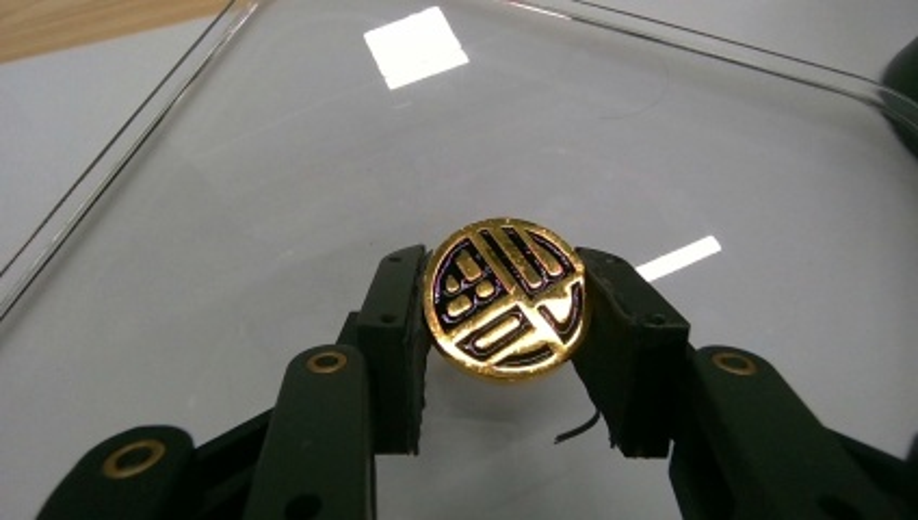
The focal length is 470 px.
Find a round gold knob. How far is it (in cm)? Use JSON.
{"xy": [505, 297], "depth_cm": 8.6}
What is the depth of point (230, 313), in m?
0.134
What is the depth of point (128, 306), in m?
0.134
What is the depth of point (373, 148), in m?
0.157
